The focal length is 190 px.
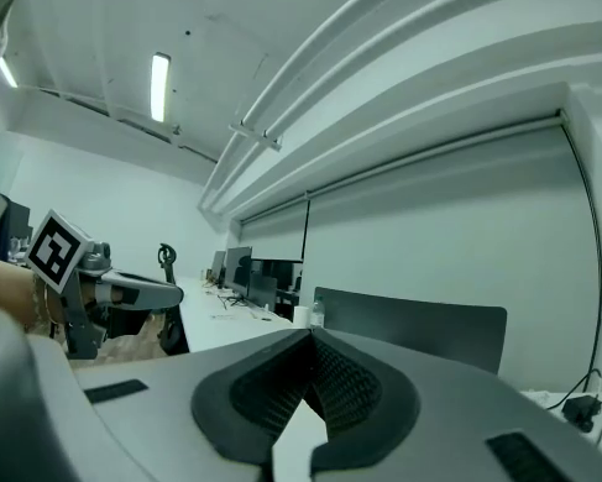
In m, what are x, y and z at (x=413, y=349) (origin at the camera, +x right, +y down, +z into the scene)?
(0.379, 0.376, 0.525)

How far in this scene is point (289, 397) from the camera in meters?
0.085

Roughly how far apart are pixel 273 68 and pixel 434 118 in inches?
83.80

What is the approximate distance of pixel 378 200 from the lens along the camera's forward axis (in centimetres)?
107.6

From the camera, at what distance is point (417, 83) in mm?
663

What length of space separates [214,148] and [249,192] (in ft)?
7.298

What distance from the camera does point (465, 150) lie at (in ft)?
2.230

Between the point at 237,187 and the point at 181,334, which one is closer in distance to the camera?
the point at 181,334

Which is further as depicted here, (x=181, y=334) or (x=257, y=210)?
(x=257, y=210)

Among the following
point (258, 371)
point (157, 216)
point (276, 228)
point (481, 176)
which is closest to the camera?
point (258, 371)

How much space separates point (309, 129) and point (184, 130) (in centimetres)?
322.8

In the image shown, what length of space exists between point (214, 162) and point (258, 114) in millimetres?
3375

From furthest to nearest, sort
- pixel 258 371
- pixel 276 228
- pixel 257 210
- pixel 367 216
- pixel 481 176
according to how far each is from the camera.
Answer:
pixel 257 210, pixel 276 228, pixel 367 216, pixel 481 176, pixel 258 371

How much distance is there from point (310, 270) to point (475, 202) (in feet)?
3.841

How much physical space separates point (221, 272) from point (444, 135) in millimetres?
2559

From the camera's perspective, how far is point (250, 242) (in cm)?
266.5

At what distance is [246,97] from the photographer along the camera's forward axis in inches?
88.58

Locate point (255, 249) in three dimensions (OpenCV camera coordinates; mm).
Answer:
(-615, 108, 2489)

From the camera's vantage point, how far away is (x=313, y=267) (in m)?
1.460

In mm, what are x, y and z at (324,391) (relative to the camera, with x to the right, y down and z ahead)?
(12, 85, 89)

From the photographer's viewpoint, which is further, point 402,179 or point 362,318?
point 402,179

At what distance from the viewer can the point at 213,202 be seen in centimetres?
297.2

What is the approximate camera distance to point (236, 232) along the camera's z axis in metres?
3.099
